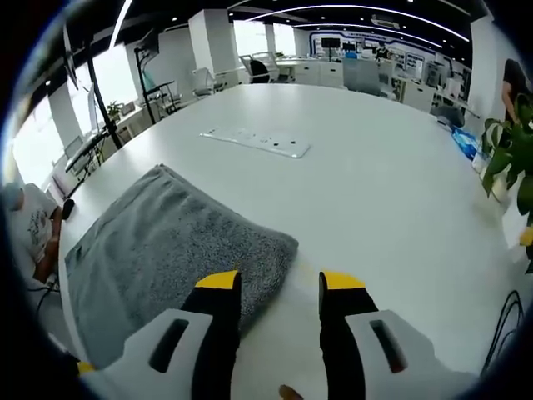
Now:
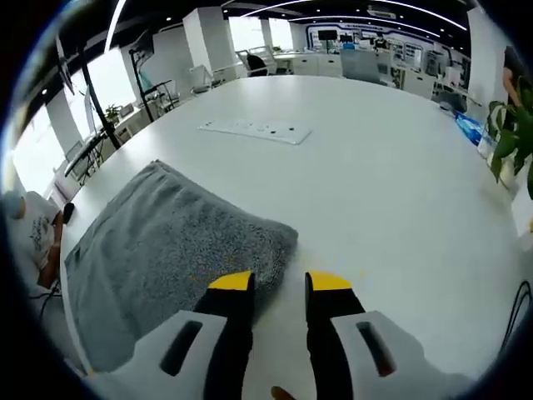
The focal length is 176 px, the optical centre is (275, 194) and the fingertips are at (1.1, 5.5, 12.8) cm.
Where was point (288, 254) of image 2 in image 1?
[290, 260]
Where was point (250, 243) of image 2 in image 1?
[255, 250]
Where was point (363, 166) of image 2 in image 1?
[360, 181]
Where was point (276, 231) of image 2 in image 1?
[280, 240]
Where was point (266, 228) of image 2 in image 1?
[270, 237]
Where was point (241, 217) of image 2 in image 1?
[247, 225]
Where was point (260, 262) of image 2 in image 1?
[264, 267]
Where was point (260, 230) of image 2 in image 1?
[264, 238]
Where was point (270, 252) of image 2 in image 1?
[274, 258]
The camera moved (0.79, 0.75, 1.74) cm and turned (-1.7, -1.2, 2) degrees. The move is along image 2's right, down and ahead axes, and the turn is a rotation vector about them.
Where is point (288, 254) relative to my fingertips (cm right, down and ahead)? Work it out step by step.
Same point in image 1: (290, 260)
Lens distortion: small
Without the rotation = (290, 260) rotated by (1.7, 1.2, -2) degrees = (296, 254)
Disparity in x = 296 - 288 = 8 px, too small to triangulate
Depth ≈ 14.8 cm
Right of the camera ≈ 1.2 cm
Down from the camera ≈ 5.3 cm
Offset = (right, down, depth) - fingertips = (1.2, 5.3, 14.8) - (1.1, 5.5, 12.8) = (0.1, -0.2, 2.0) cm
Between the fingers? no
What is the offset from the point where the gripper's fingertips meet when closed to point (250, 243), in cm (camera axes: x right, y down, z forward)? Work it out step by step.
Same point in image 1: (255, 250)
Lens distortion: small
Without the rotation = (255, 250) rotated by (1.7, 1.2, -2) degrees = (261, 245)
Disparity in x = 261 - 250 = 11 px
Pixels from centre = 261 - 275 = -14 px
Depth = (focal length * move right - pixels from centre * move ahead) / disparity = (176 * 0.79 - (-14) * 1.74) / 11 = (139.04 - (-24.36)) / 11 = 163.4 / 11 = 14.9 cm
Right of the camera ≈ -2.2 cm
Down from the camera ≈ 4.3 cm
Offset = (right, down, depth) - fingertips = (-2.2, 4.3, 14.9) - (1.1, 5.5, 12.8) = (-3.3, -1.2, 2.1) cm
Between the fingers? no
